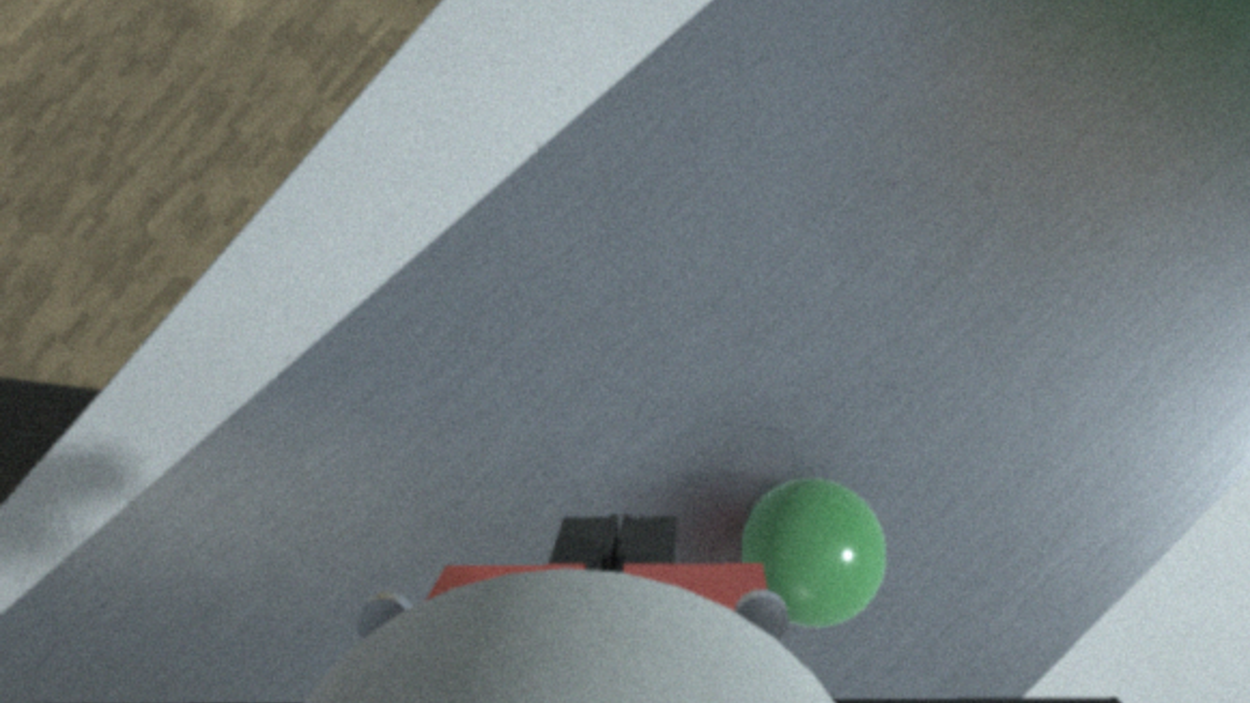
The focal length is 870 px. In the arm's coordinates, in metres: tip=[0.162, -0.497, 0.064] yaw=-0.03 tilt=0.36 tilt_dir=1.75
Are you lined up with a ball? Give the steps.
Ball: at (816, 549)
Going straight down, the gripper lands at: (683, 513)
Gap right in the picture ≈ 0.038 m
Gap up in the picture ≈ -0.007 m
Picture right, in the arm's axes = (cos(yaw), sin(yaw)) = (cos(-0.03), sin(-0.03)) = (1.000, -0.030)
Picture up, in the arm's axes = (-sin(yaw), cos(yaw)) = (0.030, 1.000)
Move = gap right × picture right + gap up × picture up = 0.038 × (1.000, -0.030) + (-0.007) × (0.030, 1.000) = (0.038, -0.008) m
Target = tip + move = (0.162, -0.497) + (0.038, -0.008) = (0.200, -0.505) m
Length of the move = √(0.038² + (-0.008)²) = 0.039 m
Lined up (within 0.02 m)? 0.039 ≥ 0.02, so no
